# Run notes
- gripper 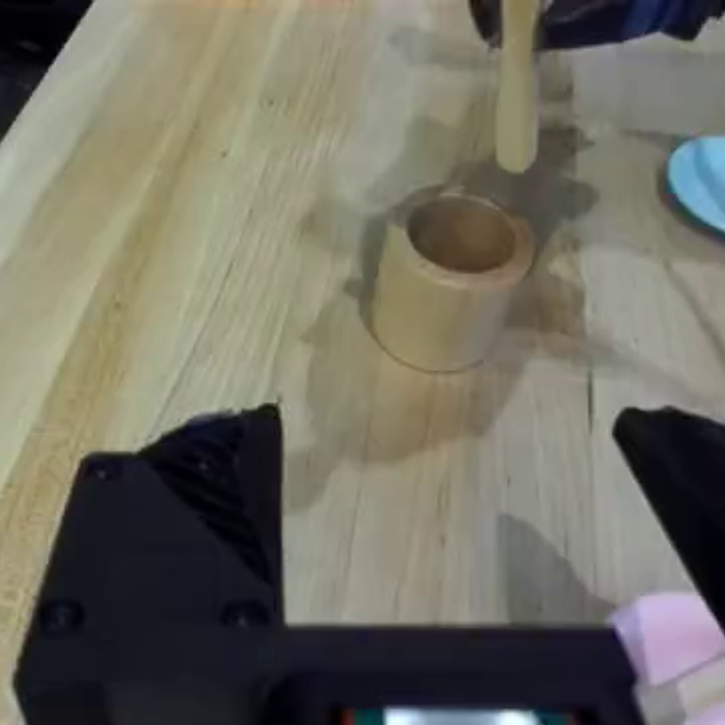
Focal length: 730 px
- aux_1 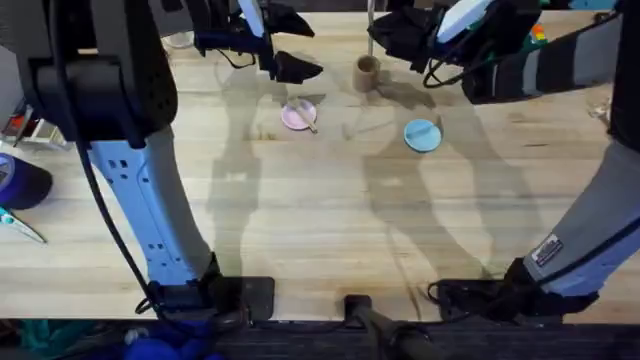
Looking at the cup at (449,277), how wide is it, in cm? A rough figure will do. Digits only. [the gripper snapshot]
5

